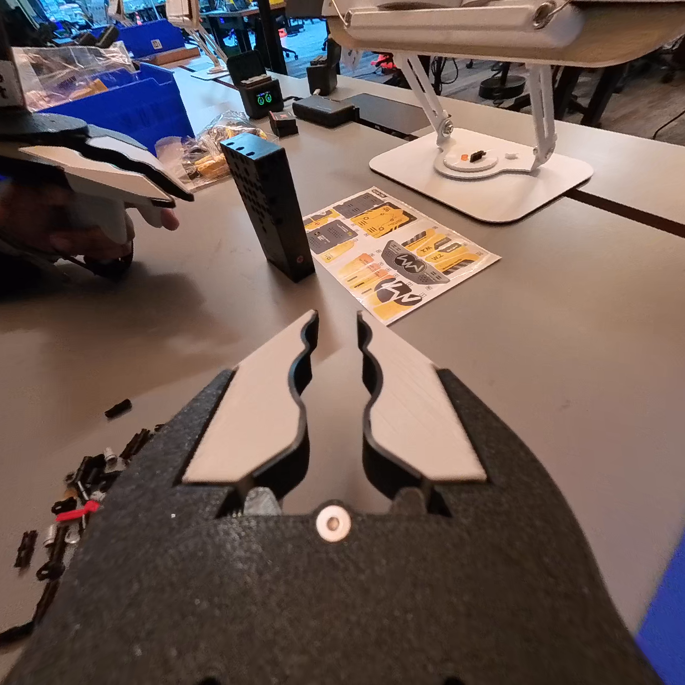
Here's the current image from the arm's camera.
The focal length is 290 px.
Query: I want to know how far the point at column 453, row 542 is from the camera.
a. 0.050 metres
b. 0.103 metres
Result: a.
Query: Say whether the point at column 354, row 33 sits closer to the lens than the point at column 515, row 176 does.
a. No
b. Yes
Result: b.
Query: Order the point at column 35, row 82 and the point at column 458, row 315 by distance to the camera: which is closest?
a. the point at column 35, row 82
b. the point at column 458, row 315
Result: b.
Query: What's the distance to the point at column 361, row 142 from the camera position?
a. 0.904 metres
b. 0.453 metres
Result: b.
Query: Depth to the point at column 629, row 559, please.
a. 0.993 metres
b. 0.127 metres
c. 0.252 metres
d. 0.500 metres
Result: b.
